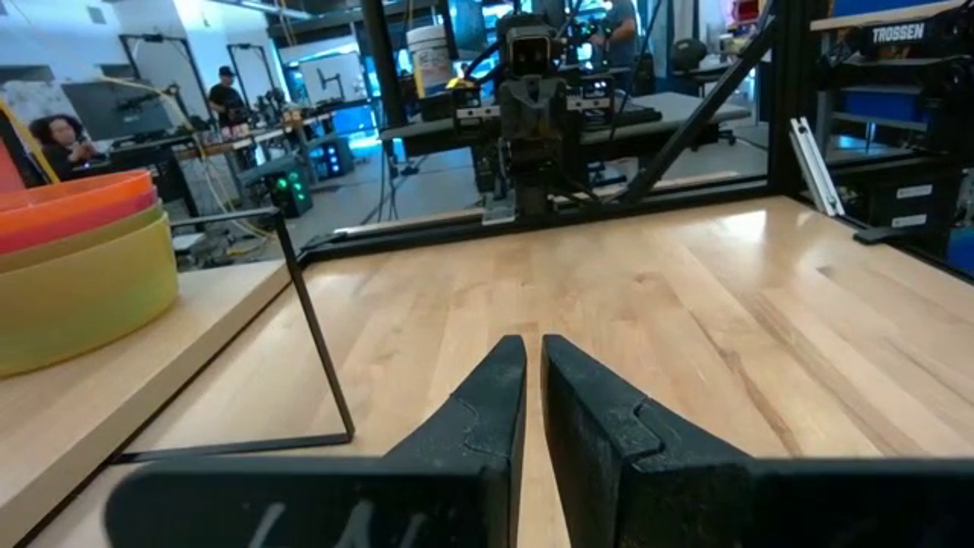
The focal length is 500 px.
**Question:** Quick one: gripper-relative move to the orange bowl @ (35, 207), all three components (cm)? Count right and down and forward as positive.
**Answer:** (-19.5, -1.5, +9.9)

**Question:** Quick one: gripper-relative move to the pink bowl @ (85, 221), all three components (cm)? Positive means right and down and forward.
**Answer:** (-18.7, -0.7, +11.1)

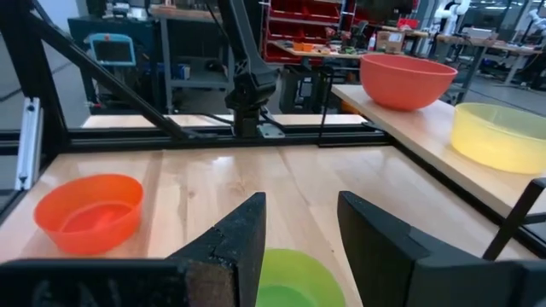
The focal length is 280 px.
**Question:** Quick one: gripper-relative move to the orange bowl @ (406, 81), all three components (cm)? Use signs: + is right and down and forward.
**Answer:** (+18.3, -1.5, +31.9)

